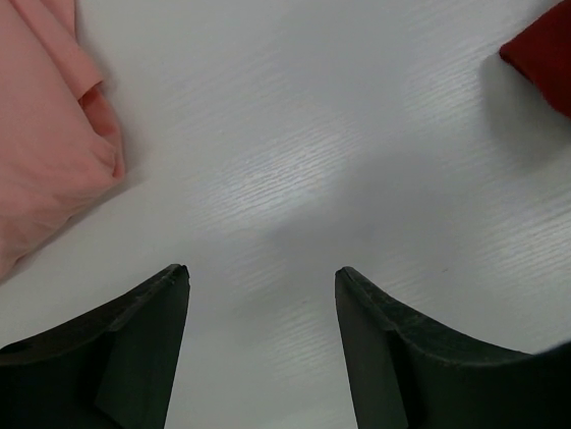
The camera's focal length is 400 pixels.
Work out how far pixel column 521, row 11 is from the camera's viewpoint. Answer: About 19.7 centimeters
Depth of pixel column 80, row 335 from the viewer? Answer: About 8.0 centimeters
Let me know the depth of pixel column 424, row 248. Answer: About 21.3 centimeters
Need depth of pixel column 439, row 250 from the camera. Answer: About 21.2 centimeters
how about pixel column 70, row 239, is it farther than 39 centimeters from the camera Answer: No
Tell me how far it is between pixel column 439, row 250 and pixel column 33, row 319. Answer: About 25.7 centimeters
